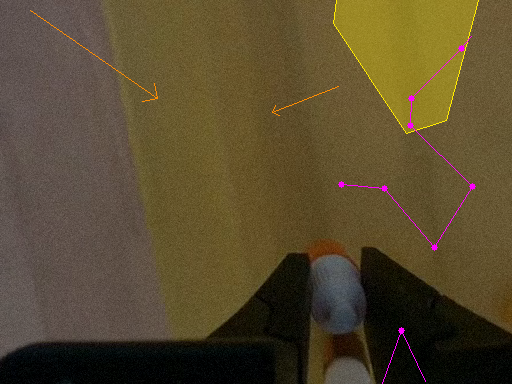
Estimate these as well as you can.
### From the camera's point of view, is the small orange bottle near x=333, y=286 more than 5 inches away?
No.

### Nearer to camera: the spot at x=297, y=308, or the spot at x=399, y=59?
The spot at x=297, y=308.

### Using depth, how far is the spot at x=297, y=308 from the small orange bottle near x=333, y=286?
~0.9 inches.

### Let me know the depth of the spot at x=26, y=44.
~6.9 inches.

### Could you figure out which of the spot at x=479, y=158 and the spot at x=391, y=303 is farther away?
The spot at x=479, y=158.

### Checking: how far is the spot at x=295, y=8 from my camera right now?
~6.1 inches.

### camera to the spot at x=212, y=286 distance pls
~6.7 inches.

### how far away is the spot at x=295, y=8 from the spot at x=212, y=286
~4.9 inches.

